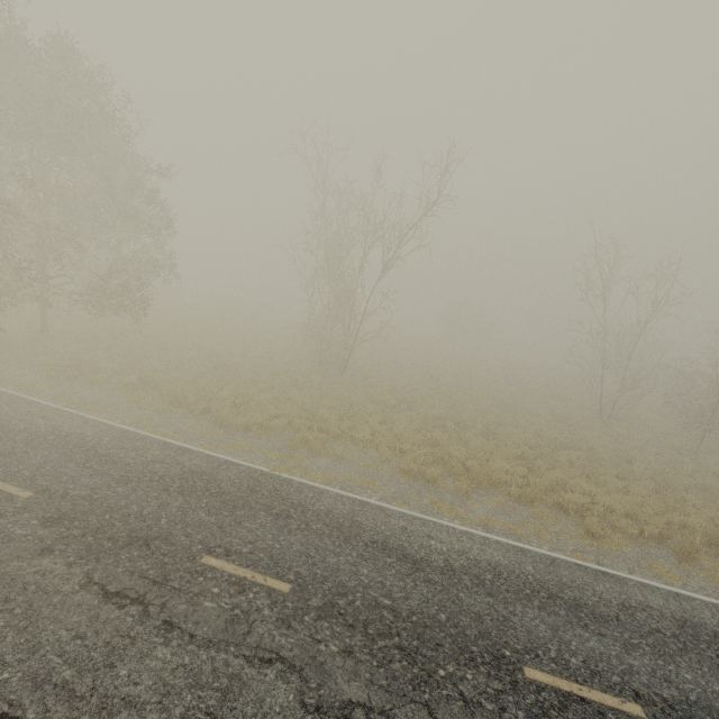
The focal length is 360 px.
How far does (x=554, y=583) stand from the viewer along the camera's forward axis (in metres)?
7.99

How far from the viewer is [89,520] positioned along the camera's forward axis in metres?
7.16

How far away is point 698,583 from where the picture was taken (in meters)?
9.30

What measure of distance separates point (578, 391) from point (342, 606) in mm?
31757

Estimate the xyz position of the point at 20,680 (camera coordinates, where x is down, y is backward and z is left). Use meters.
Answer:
(4.04, -4.53, 4.27)

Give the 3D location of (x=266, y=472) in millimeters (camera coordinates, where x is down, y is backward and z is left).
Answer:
(3219, -10250, 2643)

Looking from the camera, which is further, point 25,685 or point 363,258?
point 363,258

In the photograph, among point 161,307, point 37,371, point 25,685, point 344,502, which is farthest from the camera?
point 161,307

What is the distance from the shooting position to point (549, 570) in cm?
842

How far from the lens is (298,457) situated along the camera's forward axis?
11.6 meters

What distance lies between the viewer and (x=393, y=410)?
55.5 ft

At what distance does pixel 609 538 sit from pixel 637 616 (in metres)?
3.42

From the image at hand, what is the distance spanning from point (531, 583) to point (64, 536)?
946cm

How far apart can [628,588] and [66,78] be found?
25.3 meters

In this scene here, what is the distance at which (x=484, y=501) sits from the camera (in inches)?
444

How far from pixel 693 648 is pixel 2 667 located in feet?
37.3

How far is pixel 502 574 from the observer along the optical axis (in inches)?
313

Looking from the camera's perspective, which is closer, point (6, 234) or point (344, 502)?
point (344, 502)

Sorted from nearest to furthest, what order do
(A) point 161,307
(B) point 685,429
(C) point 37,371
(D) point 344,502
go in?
(D) point 344,502
(C) point 37,371
(B) point 685,429
(A) point 161,307

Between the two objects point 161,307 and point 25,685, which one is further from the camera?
point 161,307

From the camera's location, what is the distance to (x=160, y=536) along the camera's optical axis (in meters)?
7.11

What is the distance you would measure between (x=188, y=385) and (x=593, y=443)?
19.8 meters
